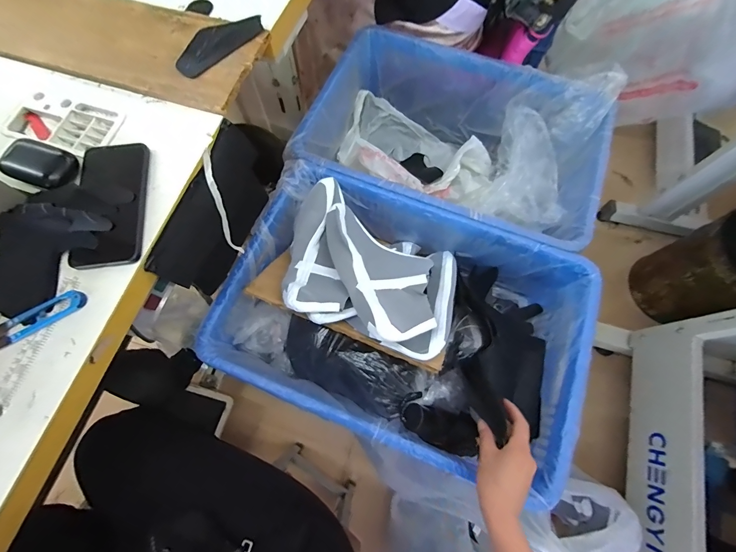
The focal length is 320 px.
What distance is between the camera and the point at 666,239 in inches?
45.75

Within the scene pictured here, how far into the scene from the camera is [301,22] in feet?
1.898

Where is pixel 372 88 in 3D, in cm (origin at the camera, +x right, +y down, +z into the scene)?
(1.3, -49.7, 86.0)

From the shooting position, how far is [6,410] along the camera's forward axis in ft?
1.092

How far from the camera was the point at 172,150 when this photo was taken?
427mm

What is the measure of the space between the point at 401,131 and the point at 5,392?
3.223ft

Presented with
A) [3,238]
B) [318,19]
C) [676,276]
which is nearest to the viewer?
[3,238]

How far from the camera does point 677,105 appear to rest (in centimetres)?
110.8

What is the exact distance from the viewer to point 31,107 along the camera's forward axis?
17.75 inches

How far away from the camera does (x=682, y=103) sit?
109.4 centimetres

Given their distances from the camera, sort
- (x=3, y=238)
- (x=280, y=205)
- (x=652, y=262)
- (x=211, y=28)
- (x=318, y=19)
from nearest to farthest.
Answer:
(x=3, y=238)
(x=211, y=28)
(x=280, y=205)
(x=318, y=19)
(x=652, y=262)

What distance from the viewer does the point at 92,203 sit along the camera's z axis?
0.385 m

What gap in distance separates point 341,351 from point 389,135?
2.363 ft

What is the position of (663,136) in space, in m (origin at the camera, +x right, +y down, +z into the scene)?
(1.055, -0.499, 1.162)

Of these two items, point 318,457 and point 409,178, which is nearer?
point 409,178

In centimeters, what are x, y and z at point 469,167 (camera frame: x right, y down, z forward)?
(26.9, -28.9, 86.2)

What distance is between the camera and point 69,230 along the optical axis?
0.376 m

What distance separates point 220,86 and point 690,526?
116.8 centimetres

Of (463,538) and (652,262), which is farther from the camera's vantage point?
(652,262)

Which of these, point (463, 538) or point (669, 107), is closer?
point (463, 538)

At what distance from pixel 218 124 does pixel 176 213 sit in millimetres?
138

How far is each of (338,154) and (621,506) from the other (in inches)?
35.75

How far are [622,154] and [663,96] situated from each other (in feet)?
0.893
